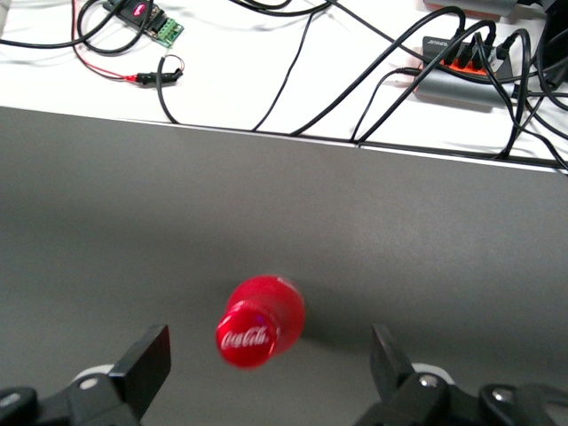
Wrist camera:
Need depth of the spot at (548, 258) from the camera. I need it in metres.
0.332m or so.
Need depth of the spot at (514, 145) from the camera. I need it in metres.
0.364m or so.
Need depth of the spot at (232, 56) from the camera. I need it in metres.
0.387m or so.
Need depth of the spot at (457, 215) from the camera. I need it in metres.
0.340m or so.
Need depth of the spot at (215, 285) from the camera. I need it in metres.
0.328m or so.
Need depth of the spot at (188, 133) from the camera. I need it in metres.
0.358m or so.
